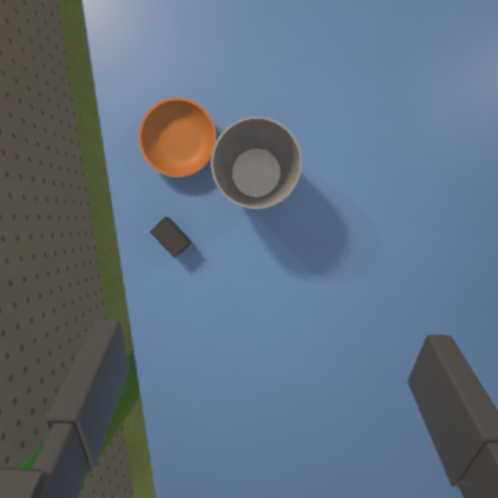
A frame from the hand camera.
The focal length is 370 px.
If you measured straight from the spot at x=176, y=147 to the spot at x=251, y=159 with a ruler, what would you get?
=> 8.2 centimetres.
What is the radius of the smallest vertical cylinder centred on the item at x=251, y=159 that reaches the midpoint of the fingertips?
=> 9.4 centimetres.
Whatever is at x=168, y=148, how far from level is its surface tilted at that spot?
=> 2 deg.
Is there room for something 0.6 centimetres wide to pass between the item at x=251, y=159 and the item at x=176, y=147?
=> Yes.
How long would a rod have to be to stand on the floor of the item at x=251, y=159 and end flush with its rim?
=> 6.7 centimetres.
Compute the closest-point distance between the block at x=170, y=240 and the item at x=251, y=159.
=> 6.6 centimetres.
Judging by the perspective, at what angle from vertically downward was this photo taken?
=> 5 deg.
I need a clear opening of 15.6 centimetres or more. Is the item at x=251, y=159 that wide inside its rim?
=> No.
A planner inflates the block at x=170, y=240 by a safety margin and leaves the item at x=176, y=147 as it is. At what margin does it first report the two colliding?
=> 4.2 centimetres.
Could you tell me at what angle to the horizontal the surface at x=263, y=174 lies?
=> 0 deg.
